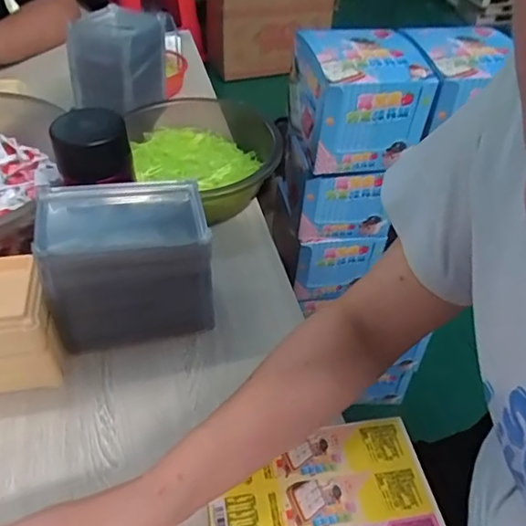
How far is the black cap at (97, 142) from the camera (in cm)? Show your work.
Opposite edges: (52, 146), (130, 146)
Physical span ≈ 7.2 cm
Apparent span = 130 - 52 = 78 px
Focal length ≈ 530 px
Depth = focal length × physical span / apparent span = 530 × 7.2 / 78 = 48.9 cm
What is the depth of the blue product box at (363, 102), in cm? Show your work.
Opposite edges: (289, 89), (437, 89)
Physical span ≈ 20.2 cm
Apparent span = 437 - 289 = 148 px
Depth = focal length × physical span / apparent span = 530 × 20.2 / 148 = 72.3 cm
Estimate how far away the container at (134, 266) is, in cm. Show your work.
Opposite edges: (32, 255), (211, 255)
Physical span ≈ 16.6 cm
Apparent span = 211 - 32 = 179 px
Depth = focal length × physical span / apparent span = 530 × 16.6 / 179 = 49.2 cm
